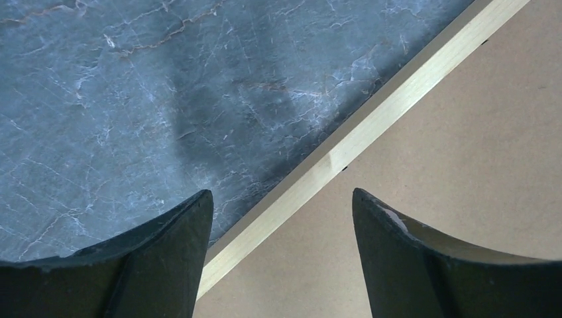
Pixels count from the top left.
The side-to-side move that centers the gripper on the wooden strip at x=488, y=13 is 11 cm right.
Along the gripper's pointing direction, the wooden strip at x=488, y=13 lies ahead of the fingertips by 8 cm.
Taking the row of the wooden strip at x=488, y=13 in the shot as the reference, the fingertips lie below it.
